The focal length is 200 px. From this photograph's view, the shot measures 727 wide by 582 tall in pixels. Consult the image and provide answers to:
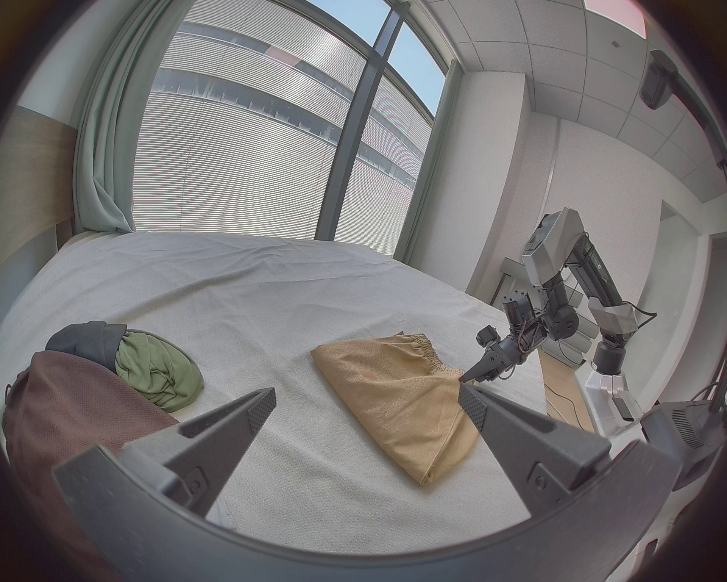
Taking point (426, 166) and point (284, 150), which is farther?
point (426, 166)

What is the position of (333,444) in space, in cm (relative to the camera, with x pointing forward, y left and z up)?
(20.0, 3.7, -18.7)

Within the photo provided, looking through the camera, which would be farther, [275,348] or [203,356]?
[275,348]

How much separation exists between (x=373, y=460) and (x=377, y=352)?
0.176 metres

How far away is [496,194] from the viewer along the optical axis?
63.52 inches

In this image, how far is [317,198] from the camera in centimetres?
139.3

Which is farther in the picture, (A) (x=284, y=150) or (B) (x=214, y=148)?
(A) (x=284, y=150)

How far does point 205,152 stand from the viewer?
2.336ft

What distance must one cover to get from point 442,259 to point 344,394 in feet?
6.737

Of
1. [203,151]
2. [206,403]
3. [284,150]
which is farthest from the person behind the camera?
[284,150]

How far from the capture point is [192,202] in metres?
0.788

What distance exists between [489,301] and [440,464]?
8.659ft

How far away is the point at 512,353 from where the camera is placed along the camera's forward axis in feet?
0.928

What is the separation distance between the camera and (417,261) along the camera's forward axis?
220.1 cm

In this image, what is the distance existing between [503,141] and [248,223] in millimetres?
2464

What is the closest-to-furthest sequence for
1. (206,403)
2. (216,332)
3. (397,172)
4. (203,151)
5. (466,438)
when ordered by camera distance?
(206,403) < (466,438) < (216,332) < (203,151) < (397,172)

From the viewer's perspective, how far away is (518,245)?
2047mm

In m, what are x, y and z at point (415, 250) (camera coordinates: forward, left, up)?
(2.188, -0.606, 0.466)

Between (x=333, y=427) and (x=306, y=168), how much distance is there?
1.478 metres

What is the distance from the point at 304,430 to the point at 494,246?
2666 mm

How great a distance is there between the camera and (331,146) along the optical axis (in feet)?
4.128

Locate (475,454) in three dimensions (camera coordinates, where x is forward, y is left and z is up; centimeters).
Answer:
(21.3, -16.7, -24.2)

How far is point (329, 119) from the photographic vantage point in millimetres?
1132
